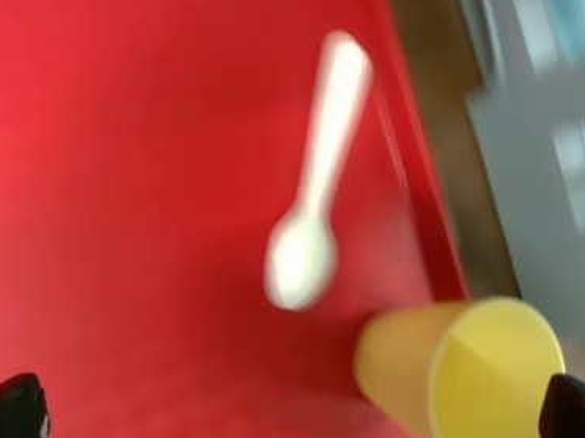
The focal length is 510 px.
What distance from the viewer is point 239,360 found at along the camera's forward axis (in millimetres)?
263

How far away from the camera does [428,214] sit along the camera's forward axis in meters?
0.30

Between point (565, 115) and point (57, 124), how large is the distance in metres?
0.26

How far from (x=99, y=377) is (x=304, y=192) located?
139mm

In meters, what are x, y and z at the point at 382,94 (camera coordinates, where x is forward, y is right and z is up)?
(0.308, 0.055, 0.075)

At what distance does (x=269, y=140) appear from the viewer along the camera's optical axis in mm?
281

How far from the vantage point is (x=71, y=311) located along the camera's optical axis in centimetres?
23.7

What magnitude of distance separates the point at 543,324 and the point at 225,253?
0.512 ft

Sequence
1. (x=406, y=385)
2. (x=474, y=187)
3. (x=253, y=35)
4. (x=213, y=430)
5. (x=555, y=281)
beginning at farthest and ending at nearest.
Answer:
1. (x=474, y=187)
2. (x=555, y=281)
3. (x=253, y=35)
4. (x=213, y=430)
5. (x=406, y=385)

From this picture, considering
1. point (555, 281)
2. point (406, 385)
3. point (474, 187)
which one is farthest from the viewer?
point (474, 187)

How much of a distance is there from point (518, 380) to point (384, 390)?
0.07m

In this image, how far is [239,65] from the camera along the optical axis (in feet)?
0.92

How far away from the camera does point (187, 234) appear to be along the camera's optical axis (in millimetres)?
260

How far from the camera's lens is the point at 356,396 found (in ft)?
0.93

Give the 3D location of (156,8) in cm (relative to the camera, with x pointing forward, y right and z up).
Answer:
(26.5, -7.1, 11.0)

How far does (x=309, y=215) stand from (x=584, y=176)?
6.05 inches

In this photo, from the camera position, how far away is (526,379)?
9.63 inches

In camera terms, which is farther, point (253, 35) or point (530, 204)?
point (530, 204)

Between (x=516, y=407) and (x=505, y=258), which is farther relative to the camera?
(x=505, y=258)

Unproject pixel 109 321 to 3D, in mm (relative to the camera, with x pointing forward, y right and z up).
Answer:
(243, -87, -49)

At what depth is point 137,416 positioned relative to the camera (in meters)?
0.24

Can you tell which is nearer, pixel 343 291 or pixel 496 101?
pixel 343 291

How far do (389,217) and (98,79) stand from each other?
0.18 meters
